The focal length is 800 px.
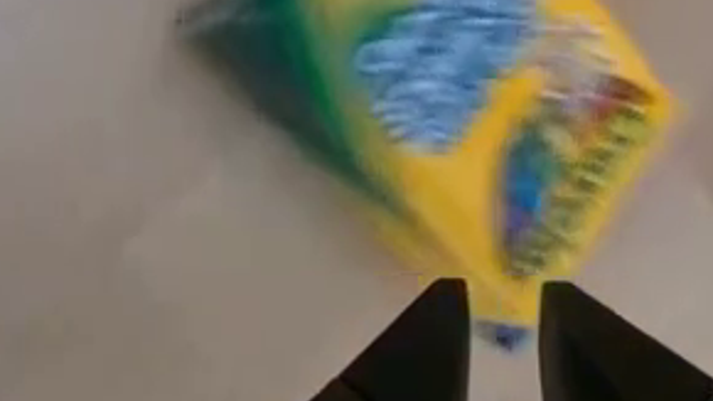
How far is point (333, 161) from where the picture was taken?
17.1 cm

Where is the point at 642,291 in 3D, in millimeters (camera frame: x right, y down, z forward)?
(87, 28, 235)

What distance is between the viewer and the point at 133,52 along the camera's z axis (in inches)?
6.47

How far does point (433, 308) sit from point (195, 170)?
0.091 metres

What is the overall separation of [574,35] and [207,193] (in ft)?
0.301

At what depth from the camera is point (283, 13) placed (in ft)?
0.496

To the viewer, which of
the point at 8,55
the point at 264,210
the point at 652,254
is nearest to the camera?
the point at 8,55

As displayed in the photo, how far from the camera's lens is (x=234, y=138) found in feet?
0.574

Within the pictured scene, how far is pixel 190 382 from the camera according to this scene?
173mm

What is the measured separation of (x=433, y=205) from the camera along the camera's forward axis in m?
0.168

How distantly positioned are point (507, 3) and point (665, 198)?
97 millimetres

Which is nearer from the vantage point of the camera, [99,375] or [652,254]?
[99,375]

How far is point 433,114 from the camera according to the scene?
0.167 metres

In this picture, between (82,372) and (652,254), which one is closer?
(82,372)

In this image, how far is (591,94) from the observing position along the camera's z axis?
0.187 m

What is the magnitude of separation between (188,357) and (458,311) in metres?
0.095

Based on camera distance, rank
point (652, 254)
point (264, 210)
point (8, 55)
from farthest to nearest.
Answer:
point (652, 254)
point (264, 210)
point (8, 55)

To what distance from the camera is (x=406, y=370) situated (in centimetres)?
7.6

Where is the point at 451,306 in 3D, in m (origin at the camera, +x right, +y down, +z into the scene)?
(0.011, 0.012, 0.094)

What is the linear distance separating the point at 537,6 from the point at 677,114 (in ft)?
0.278

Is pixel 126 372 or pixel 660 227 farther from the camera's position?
pixel 660 227

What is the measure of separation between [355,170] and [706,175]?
138mm

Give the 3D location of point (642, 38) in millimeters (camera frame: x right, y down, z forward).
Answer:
(86, -49, 230)
